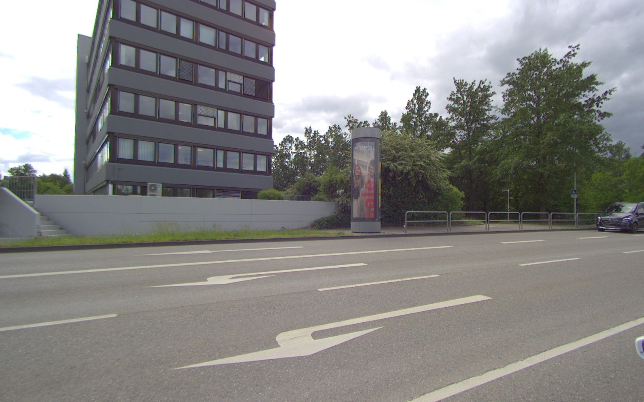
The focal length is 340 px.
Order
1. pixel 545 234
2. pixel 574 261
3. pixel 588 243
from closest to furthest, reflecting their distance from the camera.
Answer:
1. pixel 574 261
2. pixel 588 243
3. pixel 545 234

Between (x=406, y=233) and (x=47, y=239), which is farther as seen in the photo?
(x=406, y=233)

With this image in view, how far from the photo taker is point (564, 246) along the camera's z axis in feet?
39.0

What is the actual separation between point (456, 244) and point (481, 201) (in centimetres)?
3698

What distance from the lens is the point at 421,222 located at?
71.3 ft

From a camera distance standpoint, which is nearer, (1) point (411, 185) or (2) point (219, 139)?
(1) point (411, 185)

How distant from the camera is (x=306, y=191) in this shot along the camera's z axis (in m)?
29.8

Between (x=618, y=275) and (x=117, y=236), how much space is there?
42.0 feet

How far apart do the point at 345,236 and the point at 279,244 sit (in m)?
3.55

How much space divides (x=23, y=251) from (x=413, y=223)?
17.5 m

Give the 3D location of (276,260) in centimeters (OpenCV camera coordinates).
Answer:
(-108, 137, 813)

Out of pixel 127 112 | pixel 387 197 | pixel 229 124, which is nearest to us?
pixel 387 197

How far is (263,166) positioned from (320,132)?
112ft

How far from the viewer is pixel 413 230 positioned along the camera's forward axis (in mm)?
16152

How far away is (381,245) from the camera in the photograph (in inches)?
431

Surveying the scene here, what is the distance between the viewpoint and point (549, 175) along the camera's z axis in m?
30.5

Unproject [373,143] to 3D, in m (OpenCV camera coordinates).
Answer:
(2.39, -2.60, 16.16)

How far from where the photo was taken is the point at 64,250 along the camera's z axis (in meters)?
8.78

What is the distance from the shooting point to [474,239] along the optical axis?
13.3 metres

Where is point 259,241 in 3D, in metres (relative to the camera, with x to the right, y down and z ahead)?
(-2.05, 1.29, 11.26)

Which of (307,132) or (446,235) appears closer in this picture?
(446,235)

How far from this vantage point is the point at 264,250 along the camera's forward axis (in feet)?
31.1

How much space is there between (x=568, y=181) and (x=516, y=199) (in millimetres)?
4930
